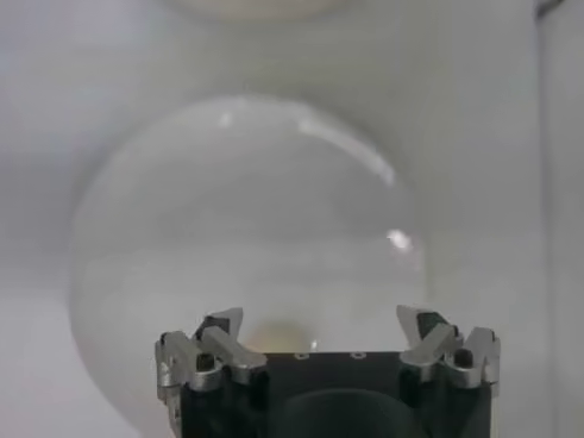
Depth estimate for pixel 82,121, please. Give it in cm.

Roughly 34.7 centimeters.

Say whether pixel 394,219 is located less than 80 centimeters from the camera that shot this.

Yep.

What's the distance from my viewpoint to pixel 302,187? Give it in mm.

Roughly 368 millimeters.

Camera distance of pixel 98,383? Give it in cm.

Roughly 33.8 centimeters.

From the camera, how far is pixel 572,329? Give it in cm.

Roughly 38.8 centimeters.

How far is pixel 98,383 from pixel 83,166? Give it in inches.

Roughly 7.4 inches.

